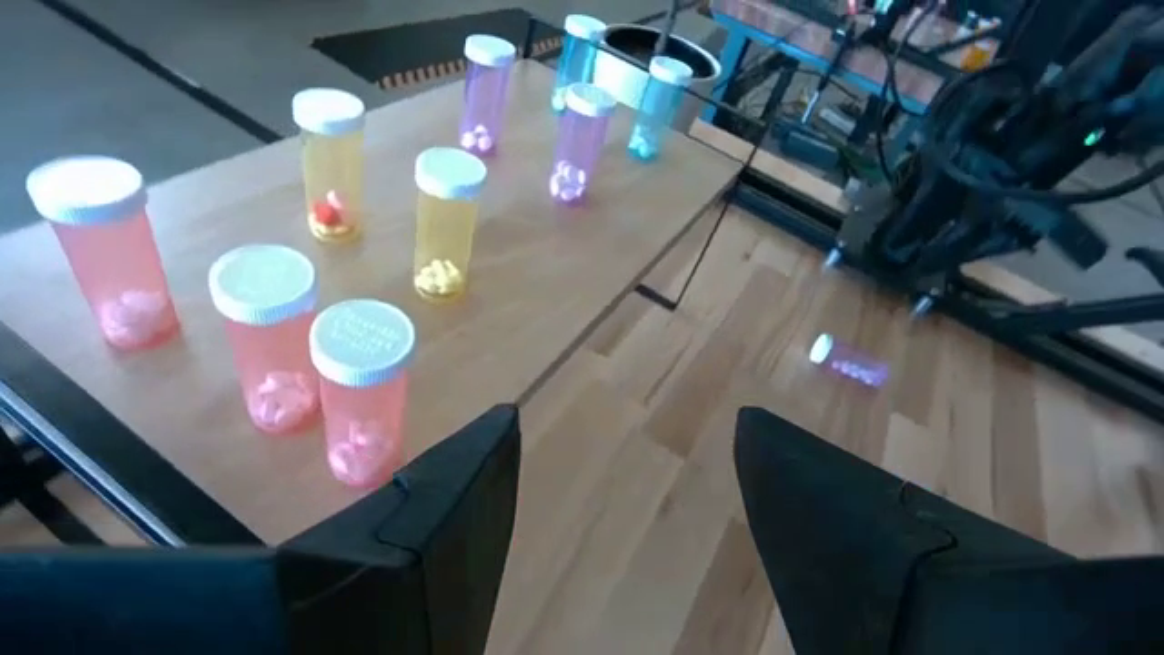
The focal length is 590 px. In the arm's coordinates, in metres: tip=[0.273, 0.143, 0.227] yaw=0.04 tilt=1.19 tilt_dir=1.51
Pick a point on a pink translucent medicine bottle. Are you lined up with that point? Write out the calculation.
Pink translucent medicine bottle: at (86, 190)
Going straight down, the gripper lands at: (544, 629)
Gap right in the image ~ -0.151 m
Gap up in the image ~ 0.084 m
Image right, in the arm's axes = (cos(yaw), sin(yaw)) = (cos(0.04), sin(0.04)) = (0.999, 0.040)
Image up, in the arm's axes = (-sin(yaw), cos(yaw)) = (-0.040, 0.999)
Move = gap right * image right + gap up * image up = -0.151 * (0.999, 0.040) + 0.084 * (-0.040, 0.999) = (-0.154, 0.078) m
New position = tip + move = (0.273, 0.143) + (-0.154, 0.078) = (0.119, 0.221) m
Distance to move = sqrt((-0.154)**2 + 0.078**2) = 0.173 m
Lined up (within 0.02 m)? 0.173 >= 0.02, so no
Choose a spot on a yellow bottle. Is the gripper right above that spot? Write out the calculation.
Yellow bottle: at (324, 108)
Going straight down, the gripper lands at: (544, 629)
Gap right in the image ~ -0.109 m
Gap up in the image ~ 0.161 m
Image right, in the arm's axes = (cos(yaw), sin(yaw)) = (cos(0.04), sin(0.04)) = (0.999, 0.040)
Image up, in the arm's axes = (-sin(yaw), cos(yaw)) = (-0.040, 0.999)
Move = gap right * image right + gap up * image up = -0.109 * (0.999, 0.040) + 0.161 * (-0.040, 0.999) = (-0.115, 0.156) m
New position = tip + move = (0.273, 0.143) + (-0.115, 0.156) = (0.158, 0.299) m
Distance to move = sqrt((-0.115)**2 + 0.156**2) = 0.194 m
Lined up (within 0.02 m)? 0.194 >= 0.02, so no
